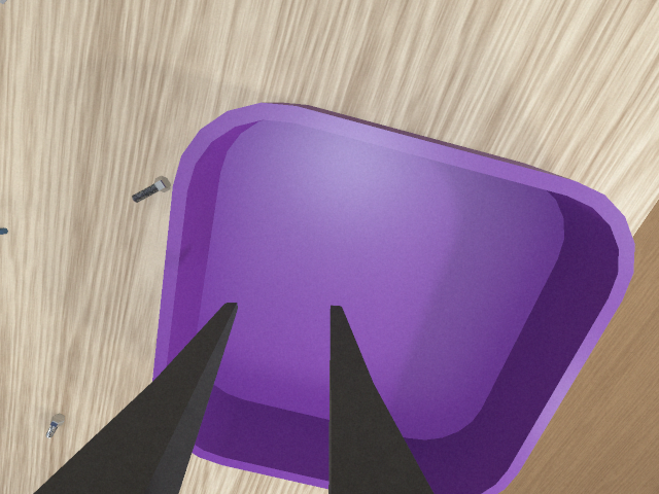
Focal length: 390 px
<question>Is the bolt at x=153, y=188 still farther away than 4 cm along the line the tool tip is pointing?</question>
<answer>yes</answer>
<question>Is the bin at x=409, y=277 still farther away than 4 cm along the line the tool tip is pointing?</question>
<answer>yes</answer>
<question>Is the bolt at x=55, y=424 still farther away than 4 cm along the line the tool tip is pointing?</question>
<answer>yes</answer>
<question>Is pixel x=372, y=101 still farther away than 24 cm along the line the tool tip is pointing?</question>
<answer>no</answer>
